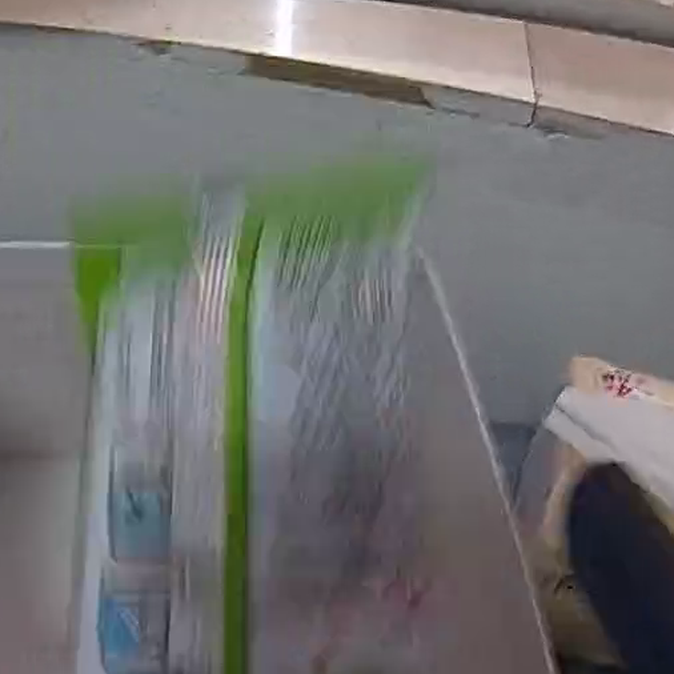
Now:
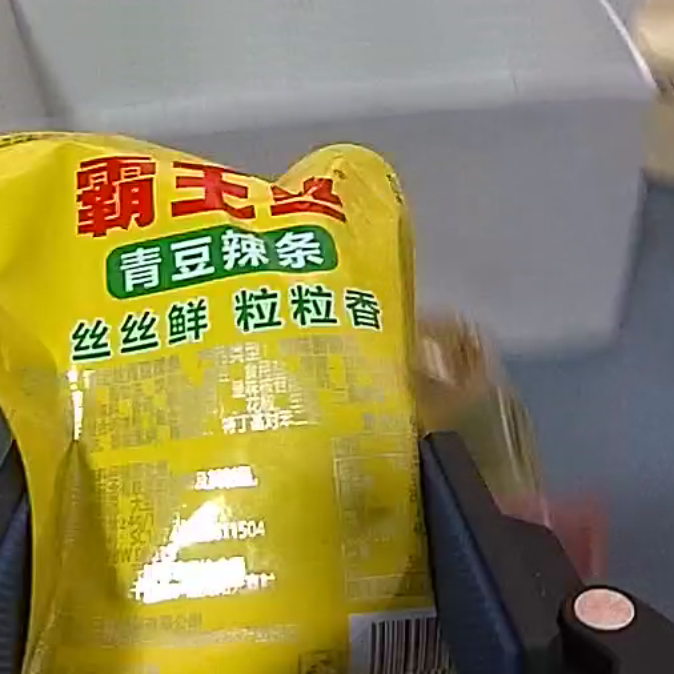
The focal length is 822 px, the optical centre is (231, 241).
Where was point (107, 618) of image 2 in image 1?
out of view
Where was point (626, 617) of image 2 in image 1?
on the gripper
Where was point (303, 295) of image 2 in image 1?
out of view
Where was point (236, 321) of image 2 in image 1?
out of view
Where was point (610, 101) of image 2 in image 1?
out of view
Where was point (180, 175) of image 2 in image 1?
out of view
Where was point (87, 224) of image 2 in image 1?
out of view
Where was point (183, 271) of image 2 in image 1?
out of view
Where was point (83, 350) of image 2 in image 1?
out of view
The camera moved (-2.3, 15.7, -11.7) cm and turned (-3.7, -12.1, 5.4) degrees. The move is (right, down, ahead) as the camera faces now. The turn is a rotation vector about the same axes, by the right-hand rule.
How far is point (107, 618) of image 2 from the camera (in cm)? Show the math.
Same point in image 1: out of view, so can't triangulate
Depth by eye ≈ 9.8 cm
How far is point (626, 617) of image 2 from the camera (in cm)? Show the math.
Same point in image 1: it moves with the camera, so can't triangulate
Depth by eye ≈ 7.3 cm
